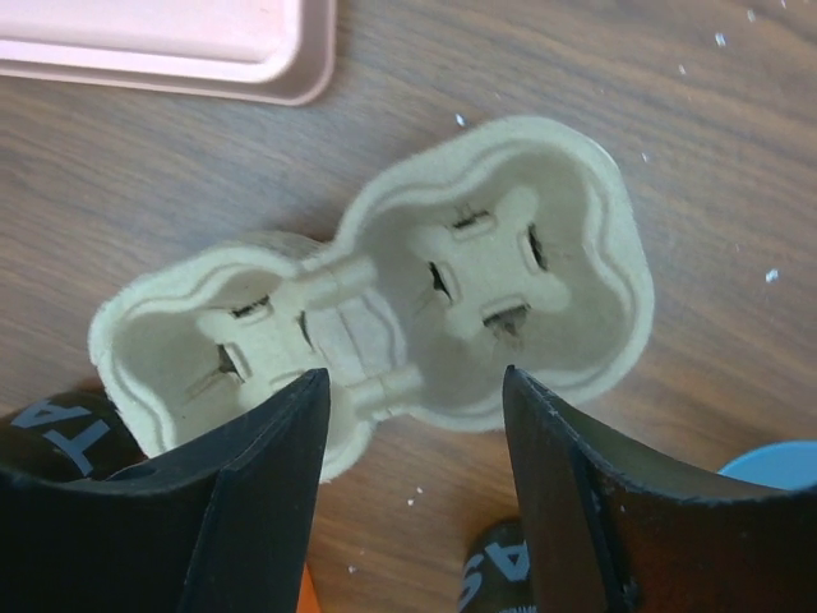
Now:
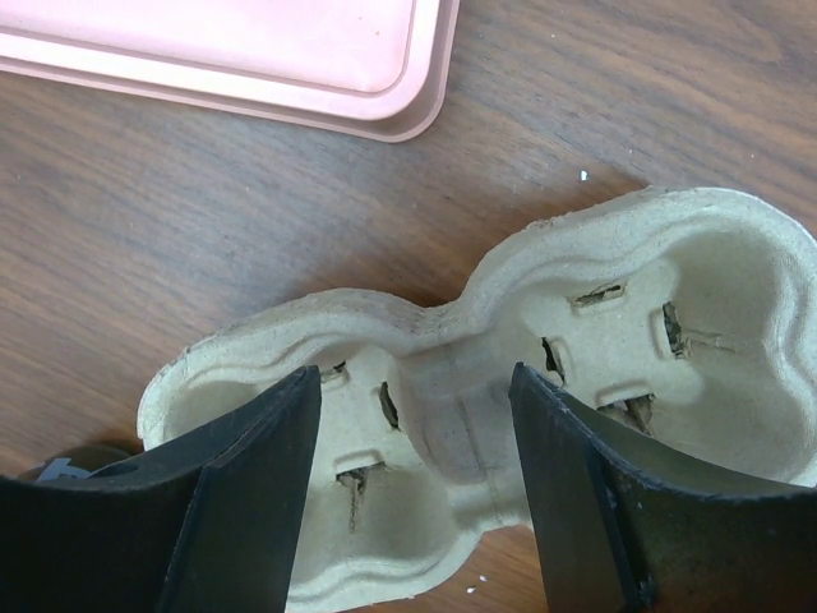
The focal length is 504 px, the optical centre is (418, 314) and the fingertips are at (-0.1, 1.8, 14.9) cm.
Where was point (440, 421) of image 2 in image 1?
[328, 330]
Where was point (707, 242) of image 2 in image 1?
[536, 164]
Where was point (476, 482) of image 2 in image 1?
[364, 379]
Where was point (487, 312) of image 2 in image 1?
[351, 235]
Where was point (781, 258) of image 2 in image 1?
[583, 171]
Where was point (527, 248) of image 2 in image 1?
[376, 179]
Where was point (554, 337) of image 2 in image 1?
[440, 262]
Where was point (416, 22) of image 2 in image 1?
out of view
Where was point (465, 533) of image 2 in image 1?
[361, 423]
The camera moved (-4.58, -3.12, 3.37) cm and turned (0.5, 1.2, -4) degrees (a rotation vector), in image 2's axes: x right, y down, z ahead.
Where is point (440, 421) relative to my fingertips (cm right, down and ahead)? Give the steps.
Same point in image 1: (328, 330)
Lens distortion: small
Corrected for the turn = (328, 330) rotated by (-0.5, -1.2, 4) degrees = (316, 328)
Disparity in x = 316 - 440 = -124 px
Pixels from centre = 316 - 418 = -102 px
Depth = (focal length * move right - pixels from centre * move ahead) / disparity = (504 * (-4.58) - (-102) * 3.37) / (-124) = (-2308.32 - (-343.74)) / (-124) = -1964.58 / (-124) = 15.8 cm
Right of the camera = (x - centre x) * depth / focal length = (440 - 418) * 15.8 / 504 = 0.7 cm
Down from the camera = (y - centre y) * depth / focal length = (421 - 314) * 15.8 / 504 = 3.4 cm
Offset = (right, down, depth) - fingertips = (0.7, 3.4, 15.8) - (-0.1, 1.8, 14.9) = (0.8, 1.6, 0.9) cm
Is that point where the fingertips would close? maybe
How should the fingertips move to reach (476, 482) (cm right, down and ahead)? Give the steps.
Same point in image 1: (364, 379)
Lens distortion: small
Corrected for the turn = (364, 379) rotated by (-0.5, -1.2, 4) degrees = (349, 379)
Disparity in x = 349 - 476 = -127 px
Pixels from centre = 349 - 418 = -69 px
Depth = (focal length * move right - pixels from centre * move ahead) / disparity = (504 * (-4.58) - (-69) * 3.37) / (-127) = (-2308.32 - (-232.53)) / (-127) = -2075.79 / (-127) = 16.3 cm
Right of the camera = (x - centre x) * depth / focal length = (476 - 418) * 16.3 / 504 = 1.9 cm
Down from the camera = (y - centre y) * depth / focal length = (482 - 314) * 16.3 / 504 = 5.4 cm
Offset = (right, down, depth) - fingertips = (1.9, 5.4, 16.3) - (-0.1, 1.8, 14.9) = (2.0, 3.6, 1.4) cm
Is that point where the fingertips would close? no
